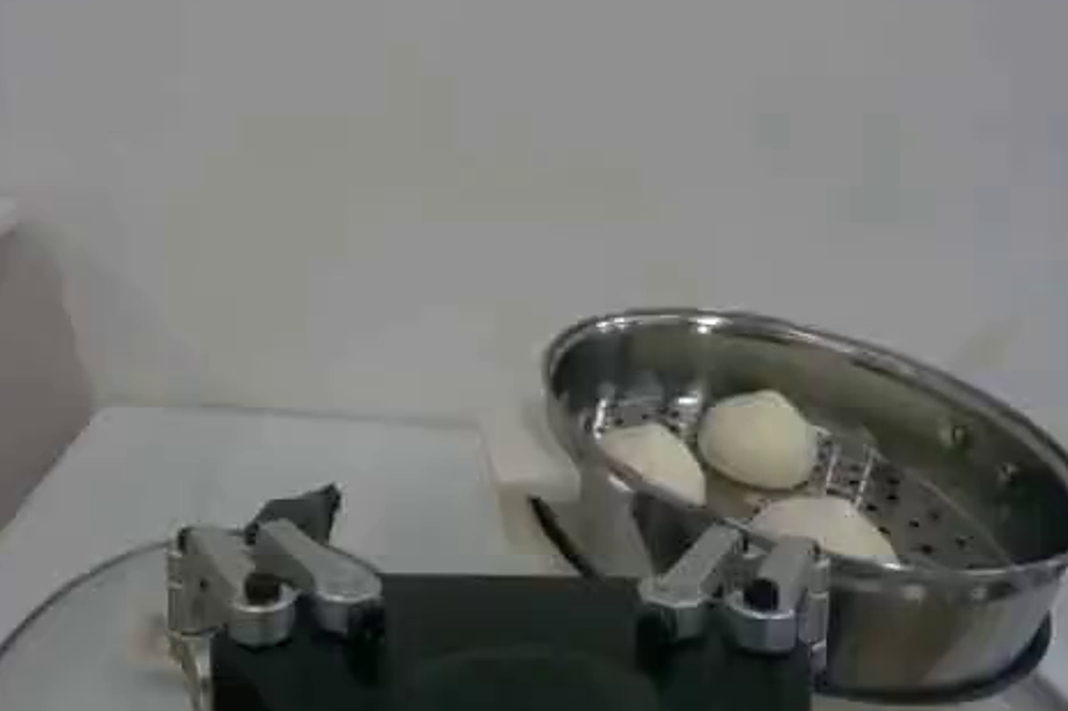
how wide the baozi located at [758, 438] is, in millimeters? 72 mm or so.
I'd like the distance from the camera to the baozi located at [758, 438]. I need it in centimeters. Depth: 48.3 cm.
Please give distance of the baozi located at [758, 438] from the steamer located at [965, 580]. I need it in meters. Straight line: 0.180 m.
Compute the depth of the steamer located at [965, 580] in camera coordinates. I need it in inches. About 12.0 in from the camera.
